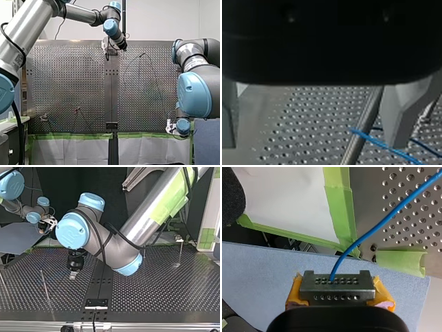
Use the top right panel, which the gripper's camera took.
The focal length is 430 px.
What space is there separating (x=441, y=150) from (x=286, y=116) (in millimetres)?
212

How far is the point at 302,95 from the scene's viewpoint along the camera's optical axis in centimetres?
59.2

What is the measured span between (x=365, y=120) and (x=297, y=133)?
7.50 inches

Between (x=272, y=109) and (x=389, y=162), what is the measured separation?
0.503 ft

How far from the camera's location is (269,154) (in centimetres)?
43.0

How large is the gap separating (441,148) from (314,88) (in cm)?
19.3

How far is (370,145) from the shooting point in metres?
0.521

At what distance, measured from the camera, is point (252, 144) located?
1.431 ft

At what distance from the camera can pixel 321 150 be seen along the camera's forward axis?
472 mm

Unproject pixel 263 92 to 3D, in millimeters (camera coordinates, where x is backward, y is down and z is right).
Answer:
(-560, 13, -90)

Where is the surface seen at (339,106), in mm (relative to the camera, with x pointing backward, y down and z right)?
(-600, 33, 11)

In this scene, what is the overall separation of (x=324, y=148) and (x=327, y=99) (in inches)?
5.53

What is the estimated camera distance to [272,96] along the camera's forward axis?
55.7 centimetres

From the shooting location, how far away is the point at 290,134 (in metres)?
0.482

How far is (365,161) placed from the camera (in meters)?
0.483

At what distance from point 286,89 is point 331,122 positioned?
87mm

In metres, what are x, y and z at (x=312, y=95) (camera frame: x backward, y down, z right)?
(-0.604, 0.018, -0.027)

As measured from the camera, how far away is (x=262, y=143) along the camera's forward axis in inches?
17.52
